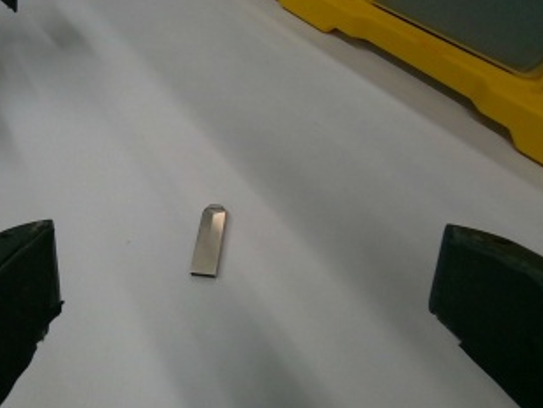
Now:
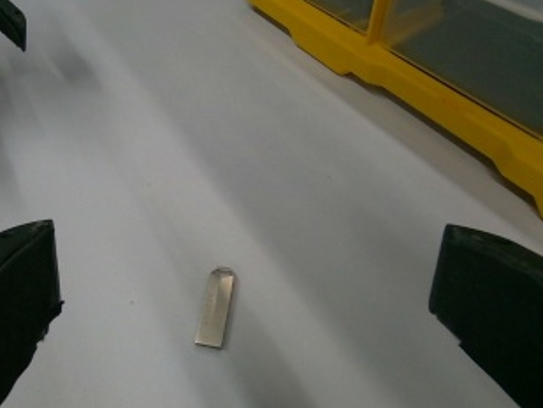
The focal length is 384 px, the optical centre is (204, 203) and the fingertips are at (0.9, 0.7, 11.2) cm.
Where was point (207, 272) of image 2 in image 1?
[200, 211]
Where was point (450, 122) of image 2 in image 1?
[430, 65]
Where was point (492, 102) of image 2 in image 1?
[468, 42]
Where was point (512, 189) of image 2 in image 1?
[488, 124]
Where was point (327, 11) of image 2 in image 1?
out of view
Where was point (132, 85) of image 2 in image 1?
[123, 49]
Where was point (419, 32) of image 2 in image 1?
out of view
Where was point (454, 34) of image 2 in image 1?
out of view
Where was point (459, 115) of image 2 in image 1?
[438, 57]
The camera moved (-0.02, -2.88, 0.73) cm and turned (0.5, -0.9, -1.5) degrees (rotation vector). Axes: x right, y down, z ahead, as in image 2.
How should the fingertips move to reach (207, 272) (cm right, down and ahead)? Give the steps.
Match in image 1: (200, 211)
Lens distortion: small
With the camera's turn undone = (200, 211) rotated by (-0.5, 0.9, 1.5) degrees = (206, 214)
Shift in y = 214 - 272 = -58 px
Pixels from centre = 214 - 203 = 11 px
Depth = (focal length × move down - pixels from centre × move ahead) / shift = (384 × (-2.88) - 11 × 0.73) / (-58) = (-1105.92 - 8.03) / (-58) = -1113.95 / (-58) = 19.2 cm
Right of the camera = (x - centre x) × depth / focal length = (207 - 204) × 19.2 / 384 = 0.1 cm
Down from the camera = (y - centre y) × depth / focal length = (272 - 203) × 19.2 / 384 = 3.4 cm
Offset = (right, down, depth) - fingertips = (0.1, 3.4, 19.2) - (0.9, 0.7, 11.2) = (-0.8, 2.7, 8.0) cm
Between the fingers? no
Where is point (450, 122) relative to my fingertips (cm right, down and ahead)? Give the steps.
Match in image 1: (430, 65)
Lens distortion: small
With the camera's turn undone = (430, 65) rotated by (-0.5, 0.9, 1.5) degrees = (441, 74)
Shift in y = 74 - 122 = -48 px
Pixels from centre = 74 - 203 = -129 px
Depth = (focal length × move down - pixels from centre × move ahead) / shift = (384 × (-2.88) - (-129) × 0.73) / (-48) = (-1105.92 - (-94.17)) / (-48) = -1011.75 / (-48) = 21.1 cm
Right of the camera = (x - centre x) × depth / focal length = (450 - 204) × 21.1 / 384 = 13.5 cm
Down from the camera = (y - centre y) × depth / focal length = (122 - 203) × 21.1 / 384 = -4.5 cm
Offset = (right, down, depth) - fingertips = (13.5, -4.5, 21.1) - (0.9, 0.7, 11.2) = (12.6, -5.2, 9.9) cm
Between the fingers? no
